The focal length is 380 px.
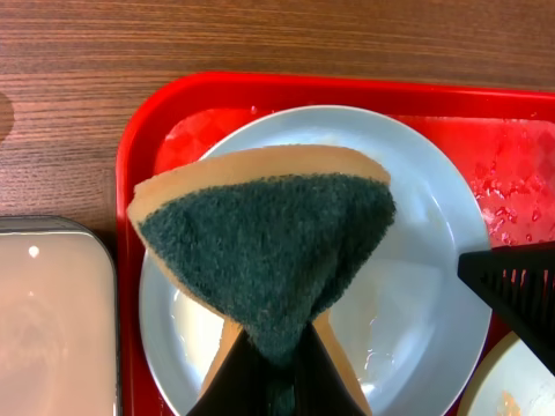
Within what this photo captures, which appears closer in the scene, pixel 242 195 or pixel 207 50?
pixel 242 195

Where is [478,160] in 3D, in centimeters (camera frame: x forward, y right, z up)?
(22.5, 12.1, 2.9)

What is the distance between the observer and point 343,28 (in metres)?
0.208

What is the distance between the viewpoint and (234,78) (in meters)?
0.177

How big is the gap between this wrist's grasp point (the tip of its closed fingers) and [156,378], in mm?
102

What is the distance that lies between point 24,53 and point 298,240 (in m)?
0.175

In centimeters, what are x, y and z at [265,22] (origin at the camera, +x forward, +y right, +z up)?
(19.8, -0.6, 9.8)

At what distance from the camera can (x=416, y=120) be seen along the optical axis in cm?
21.6

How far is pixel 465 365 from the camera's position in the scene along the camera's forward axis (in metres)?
0.209

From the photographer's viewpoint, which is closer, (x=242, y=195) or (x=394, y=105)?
(x=242, y=195)

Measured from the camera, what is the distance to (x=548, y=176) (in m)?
0.237

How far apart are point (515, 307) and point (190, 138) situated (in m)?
0.179

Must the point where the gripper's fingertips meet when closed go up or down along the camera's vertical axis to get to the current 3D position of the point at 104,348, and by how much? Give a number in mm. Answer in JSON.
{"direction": "down", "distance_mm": 33}

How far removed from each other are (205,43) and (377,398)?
215mm

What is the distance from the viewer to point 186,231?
0.074 metres

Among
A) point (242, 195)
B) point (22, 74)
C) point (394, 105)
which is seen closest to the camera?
point (242, 195)

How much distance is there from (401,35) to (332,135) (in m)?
0.077

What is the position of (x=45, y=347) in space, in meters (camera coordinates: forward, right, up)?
(0.172, -0.107, -0.064)

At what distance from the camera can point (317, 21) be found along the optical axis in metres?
0.204

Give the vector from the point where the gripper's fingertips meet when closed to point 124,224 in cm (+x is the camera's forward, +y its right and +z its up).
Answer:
(7.2, -6.8, 2.7)

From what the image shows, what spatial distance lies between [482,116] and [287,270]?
0.204 metres

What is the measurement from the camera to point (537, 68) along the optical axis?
0.237 m

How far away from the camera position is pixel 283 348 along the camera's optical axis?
7.8 cm

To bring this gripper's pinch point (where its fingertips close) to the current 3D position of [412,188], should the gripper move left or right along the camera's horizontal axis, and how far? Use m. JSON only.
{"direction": "right", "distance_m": 0.075}

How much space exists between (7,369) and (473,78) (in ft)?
0.959

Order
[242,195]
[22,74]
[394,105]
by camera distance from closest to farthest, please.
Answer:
[242,195], [22,74], [394,105]

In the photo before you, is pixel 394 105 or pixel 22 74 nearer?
pixel 22 74
